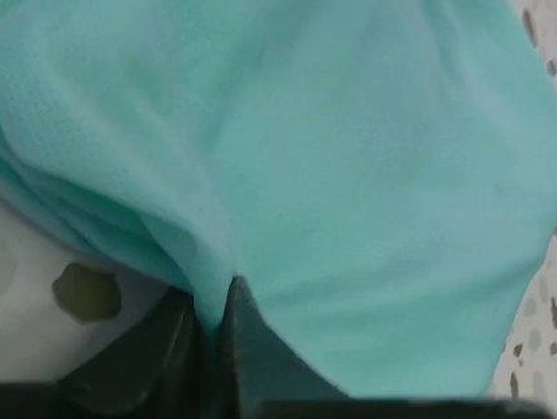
Q1. In the actual world, the spot at pixel column 415, row 352 is how far from the spot at pixel column 222, row 26 in inches? Return JSON.
A1. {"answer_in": 5.2}

Q2. Find the distance between the spot at pixel column 256, row 229 and the spot at pixel column 381, row 287. In inches, please. Return JSON.
A2. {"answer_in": 2.2}

Q3. Measure the straight-line distance from the spot at pixel column 295, row 94 to the spot at pixel column 42, row 125. In inches, please. Return JSON.
A3. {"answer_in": 3.7}

Q4. What depth does the camera see the spot at pixel column 203, row 291 at in inches? Return JSON.
A4. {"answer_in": 4.7}

Q5. In this picture, how far from the camera is the spot at pixel column 42, row 125 in inches? Return JSON.
A5. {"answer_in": 4.0}

Q6. In this photo, does the spot at pixel column 222, row 26 lie less than 3.3 inches from the point the shot was taken from? Return JSON.
A6. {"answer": false}

Q7. Which of the two, the spot at pixel column 415, row 352 or the spot at pixel column 256, row 229, is further from the camera? Return JSON.
A7. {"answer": "spot at pixel column 415, row 352"}

Q8. What depth does the camera see the spot at pixel column 381, row 287 at in inches? Return JSON.
A8. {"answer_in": 7.4}

